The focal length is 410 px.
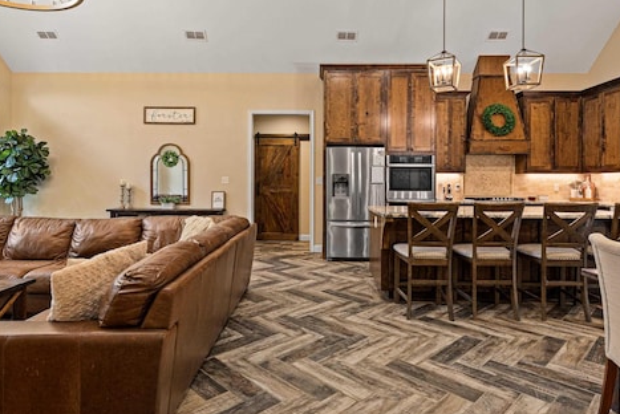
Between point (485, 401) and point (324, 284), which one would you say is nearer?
point (485, 401)

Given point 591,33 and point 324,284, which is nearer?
point 324,284

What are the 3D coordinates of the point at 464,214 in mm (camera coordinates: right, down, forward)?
(1394, 60, 3659)

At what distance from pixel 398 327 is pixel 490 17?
478 centimetres

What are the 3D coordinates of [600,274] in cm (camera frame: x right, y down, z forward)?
(133, 30, 186)

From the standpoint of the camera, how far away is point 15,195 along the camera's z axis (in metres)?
6.22

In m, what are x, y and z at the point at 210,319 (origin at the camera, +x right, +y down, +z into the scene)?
(-0.63, 0.71, 2.63)

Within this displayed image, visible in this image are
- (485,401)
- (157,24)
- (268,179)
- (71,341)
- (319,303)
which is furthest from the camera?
(268,179)

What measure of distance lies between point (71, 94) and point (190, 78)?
2.01 meters

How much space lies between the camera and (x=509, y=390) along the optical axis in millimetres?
2361

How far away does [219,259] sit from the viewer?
8.63 feet

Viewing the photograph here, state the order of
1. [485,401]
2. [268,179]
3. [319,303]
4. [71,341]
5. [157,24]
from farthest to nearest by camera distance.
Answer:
1. [268,179]
2. [157,24]
3. [319,303]
4. [485,401]
5. [71,341]

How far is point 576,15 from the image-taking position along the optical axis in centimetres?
567

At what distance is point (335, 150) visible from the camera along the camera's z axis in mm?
5953

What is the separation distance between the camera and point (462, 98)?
619 centimetres

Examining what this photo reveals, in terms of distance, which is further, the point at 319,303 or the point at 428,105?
the point at 428,105

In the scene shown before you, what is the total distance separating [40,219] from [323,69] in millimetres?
4201

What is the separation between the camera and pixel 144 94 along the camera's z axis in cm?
674

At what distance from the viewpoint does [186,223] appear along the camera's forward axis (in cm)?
404

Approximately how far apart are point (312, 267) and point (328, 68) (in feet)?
9.82

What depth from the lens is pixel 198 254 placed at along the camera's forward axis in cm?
237

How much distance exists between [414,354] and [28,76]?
7.38 metres

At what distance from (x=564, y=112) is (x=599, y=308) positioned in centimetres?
368
